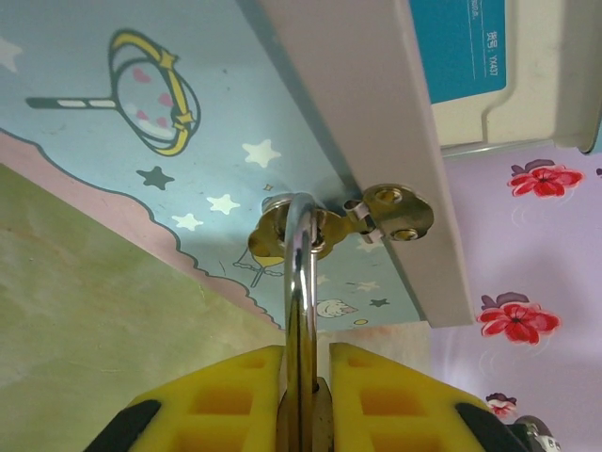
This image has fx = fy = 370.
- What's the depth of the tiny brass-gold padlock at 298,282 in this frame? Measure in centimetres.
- ~6.5 centimetres
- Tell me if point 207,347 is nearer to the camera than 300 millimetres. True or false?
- true
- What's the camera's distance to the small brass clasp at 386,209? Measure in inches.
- ~2.8 inches
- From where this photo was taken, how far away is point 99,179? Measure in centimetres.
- ~6.8 centimetres
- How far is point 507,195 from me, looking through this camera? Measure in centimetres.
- ~71.8 centimetres
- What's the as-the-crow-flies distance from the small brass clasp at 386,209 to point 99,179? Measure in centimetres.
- ~5.4 centimetres
